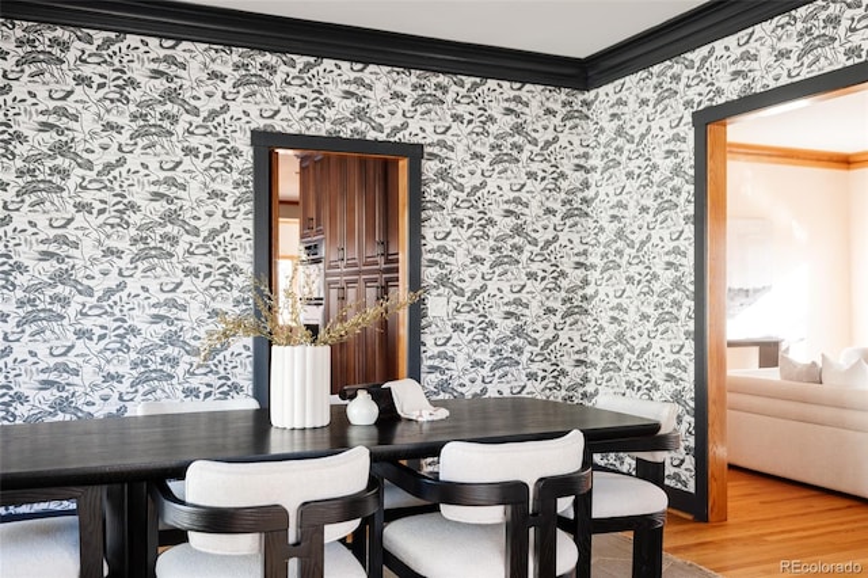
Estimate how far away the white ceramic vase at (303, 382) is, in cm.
275.4
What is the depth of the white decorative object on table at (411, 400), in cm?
307.4
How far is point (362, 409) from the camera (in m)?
2.84
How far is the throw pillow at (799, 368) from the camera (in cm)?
545.7
